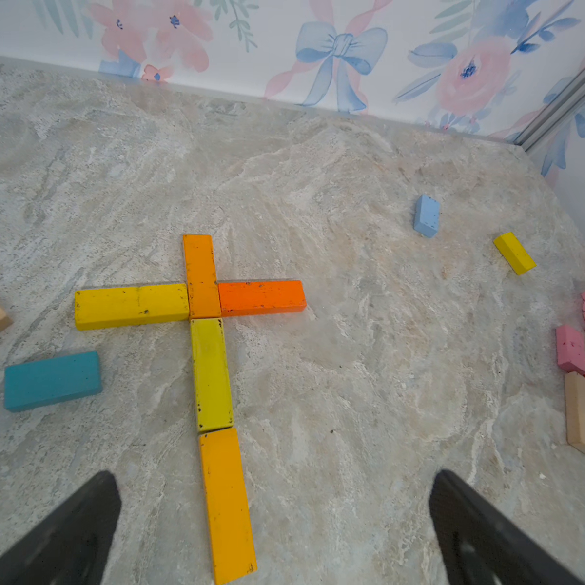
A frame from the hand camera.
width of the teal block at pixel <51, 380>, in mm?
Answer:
My estimate is 31 mm.
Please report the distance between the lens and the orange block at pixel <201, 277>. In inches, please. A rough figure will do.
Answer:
About 12 in.
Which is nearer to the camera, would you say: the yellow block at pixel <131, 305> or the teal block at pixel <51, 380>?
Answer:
The teal block is the nearer one.
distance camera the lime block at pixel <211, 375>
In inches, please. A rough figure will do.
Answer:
I'd estimate 11 in.
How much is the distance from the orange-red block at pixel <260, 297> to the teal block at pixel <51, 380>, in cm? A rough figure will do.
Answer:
Roughly 18 cm.
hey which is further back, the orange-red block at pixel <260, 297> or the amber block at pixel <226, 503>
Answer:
The orange-red block is further away.
